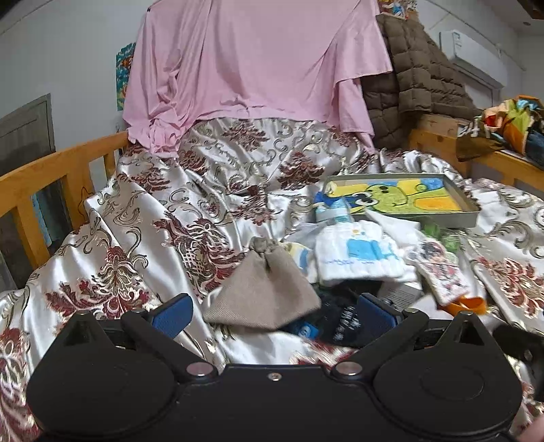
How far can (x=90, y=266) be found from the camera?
0.269 metres

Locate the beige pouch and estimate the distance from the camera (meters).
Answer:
(265, 288), 0.256 meters

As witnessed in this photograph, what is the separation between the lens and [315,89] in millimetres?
1108

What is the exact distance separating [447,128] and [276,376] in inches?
38.97

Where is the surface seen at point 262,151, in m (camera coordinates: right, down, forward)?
(-0.039, -0.269, 0.797)

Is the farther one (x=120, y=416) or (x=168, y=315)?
(x=168, y=315)

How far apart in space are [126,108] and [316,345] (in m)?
1.269

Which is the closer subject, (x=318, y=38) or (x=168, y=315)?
(x=168, y=315)

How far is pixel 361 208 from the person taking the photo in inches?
22.37

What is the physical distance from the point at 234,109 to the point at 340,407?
3.457 feet

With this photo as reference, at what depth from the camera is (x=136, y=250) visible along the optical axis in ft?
0.938

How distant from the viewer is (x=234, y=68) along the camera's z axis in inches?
38.92

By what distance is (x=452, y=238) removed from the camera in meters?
0.336

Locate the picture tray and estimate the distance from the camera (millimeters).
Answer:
[401,197], 585 millimeters

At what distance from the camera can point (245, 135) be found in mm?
832

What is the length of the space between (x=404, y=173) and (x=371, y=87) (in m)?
0.523

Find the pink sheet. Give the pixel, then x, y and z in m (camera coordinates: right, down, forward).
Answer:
(251, 57), at (-0.112, -0.837, 0.993)

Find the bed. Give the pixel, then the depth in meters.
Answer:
(143, 210), 0.348 meters

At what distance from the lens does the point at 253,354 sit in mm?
210

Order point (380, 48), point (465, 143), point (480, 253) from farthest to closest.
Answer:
point (380, 48) → point (465, 143) → point (480, 253)

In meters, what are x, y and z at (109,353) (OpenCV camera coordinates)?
(-0.048, 0.035, 0.057)
